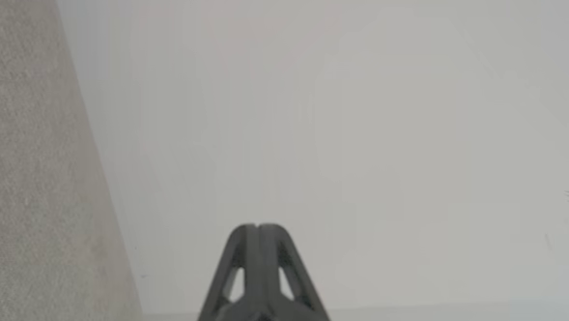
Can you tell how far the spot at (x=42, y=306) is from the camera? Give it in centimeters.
28.5 centimeters, roughly.
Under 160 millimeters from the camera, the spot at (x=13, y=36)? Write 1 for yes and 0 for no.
0
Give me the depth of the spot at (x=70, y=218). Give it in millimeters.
That's 340 millimeters.
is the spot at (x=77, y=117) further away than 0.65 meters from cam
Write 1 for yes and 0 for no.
0
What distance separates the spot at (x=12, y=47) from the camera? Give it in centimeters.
27.3 centimeters, roughly.
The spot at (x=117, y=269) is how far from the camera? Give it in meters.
Around 0.451 meters.
